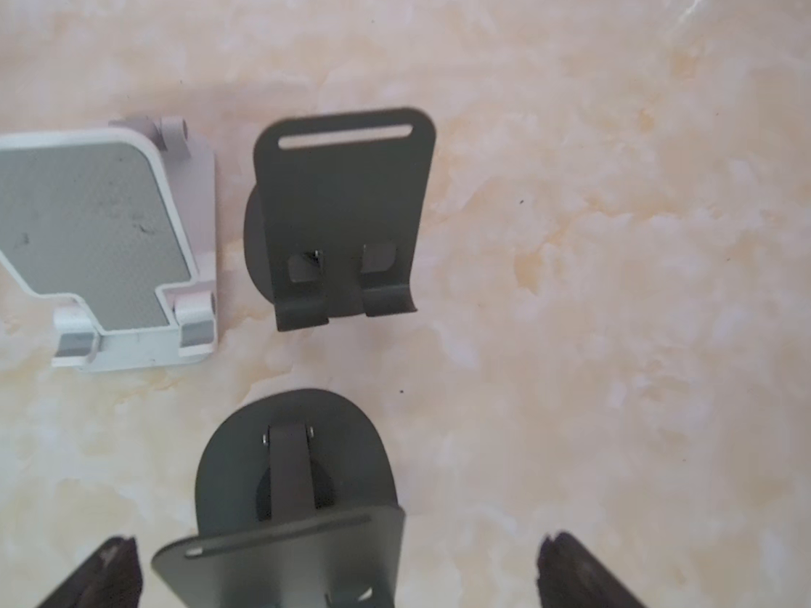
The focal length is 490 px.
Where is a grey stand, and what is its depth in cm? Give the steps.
Location: (290, 554)
Edges: (156, 571), (404, 514)
Size in pixels = √((404 - 156)² + (571 - 514)²) = 254 px
Physical size ≈ 5.7 cm
Depth = focal length × physical size / size in pixels = 490 × 5.7 / 254 = 11.0 cm
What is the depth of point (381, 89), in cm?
27.3
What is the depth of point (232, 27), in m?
0.282
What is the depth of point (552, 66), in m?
0.282
